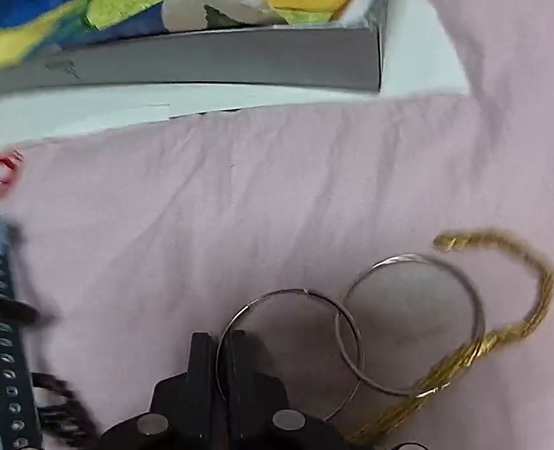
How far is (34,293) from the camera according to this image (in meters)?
0.134

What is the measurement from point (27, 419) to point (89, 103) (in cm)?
16.1

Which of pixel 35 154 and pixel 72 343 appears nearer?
pixel 72 343

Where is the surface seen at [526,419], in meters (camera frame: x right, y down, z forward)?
(0.068, 0.049, 0.081)

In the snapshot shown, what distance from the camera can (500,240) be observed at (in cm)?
10.9

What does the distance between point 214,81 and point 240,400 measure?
13.9cm

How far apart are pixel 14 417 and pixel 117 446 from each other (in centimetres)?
7.1

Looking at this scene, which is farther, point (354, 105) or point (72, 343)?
point (354, 105)

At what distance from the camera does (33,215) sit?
156 millimetres

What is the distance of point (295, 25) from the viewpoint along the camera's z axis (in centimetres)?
13.3

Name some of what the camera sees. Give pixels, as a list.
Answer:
- thin silver ring (290, 291)
- gold twisted bracelet (545, 285)

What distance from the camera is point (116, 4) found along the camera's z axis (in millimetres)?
249

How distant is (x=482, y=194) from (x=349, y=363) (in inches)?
2.70

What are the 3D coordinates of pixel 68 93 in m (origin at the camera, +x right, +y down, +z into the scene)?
(-0.119, -0.079, 0.202)

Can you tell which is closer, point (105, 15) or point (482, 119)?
point (482, 119)

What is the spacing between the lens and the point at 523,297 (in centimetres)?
9.9

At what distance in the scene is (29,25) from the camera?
28.1 centimetres

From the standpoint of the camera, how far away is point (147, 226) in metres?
0.139
